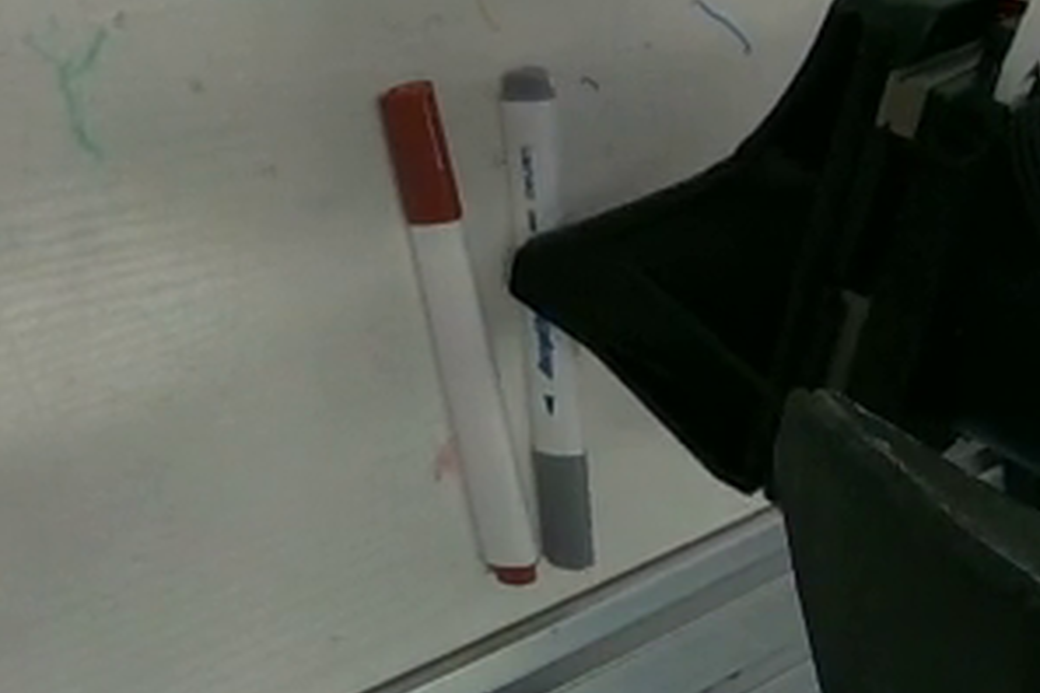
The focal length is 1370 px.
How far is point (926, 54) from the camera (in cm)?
21.8
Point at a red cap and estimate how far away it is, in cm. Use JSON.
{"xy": [411, 106], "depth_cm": 29.7}
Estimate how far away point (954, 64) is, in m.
0.218
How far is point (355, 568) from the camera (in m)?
0.308
